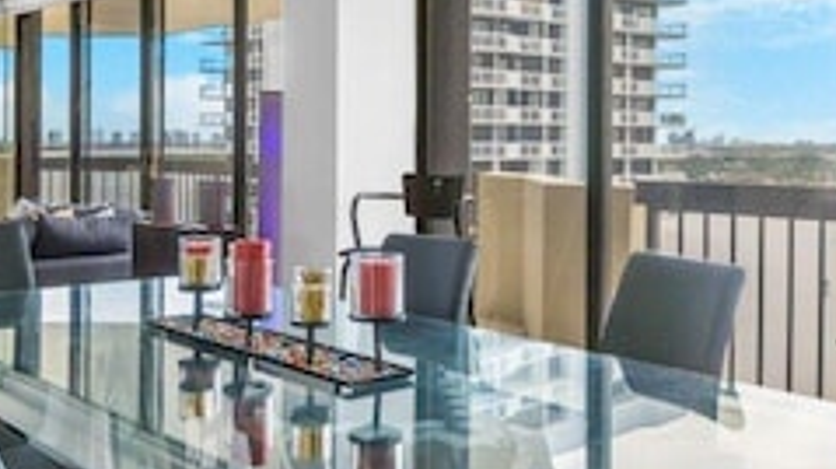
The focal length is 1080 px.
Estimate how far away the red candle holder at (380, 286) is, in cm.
235.4
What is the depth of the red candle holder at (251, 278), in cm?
255.7
